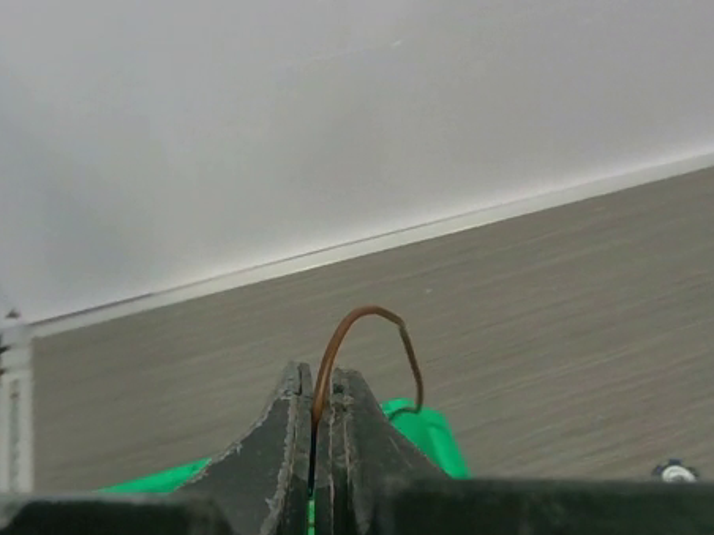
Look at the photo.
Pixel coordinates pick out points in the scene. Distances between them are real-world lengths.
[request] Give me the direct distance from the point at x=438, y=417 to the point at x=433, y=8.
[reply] Somewhere around 14.5in.
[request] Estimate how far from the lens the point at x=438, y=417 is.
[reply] The point at x=438, y=417 sits about 23.7in away.
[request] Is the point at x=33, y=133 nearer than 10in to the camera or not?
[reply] no
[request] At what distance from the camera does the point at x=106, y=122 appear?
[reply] The depth is 24.0in.
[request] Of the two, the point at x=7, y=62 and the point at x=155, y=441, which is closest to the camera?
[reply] The point at x=7, y=62 is closest.
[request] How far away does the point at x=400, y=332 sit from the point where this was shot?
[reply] Looks like 27.9in.
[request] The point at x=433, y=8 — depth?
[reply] I'd say 24.6in.
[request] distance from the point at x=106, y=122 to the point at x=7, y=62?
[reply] ~3.7in
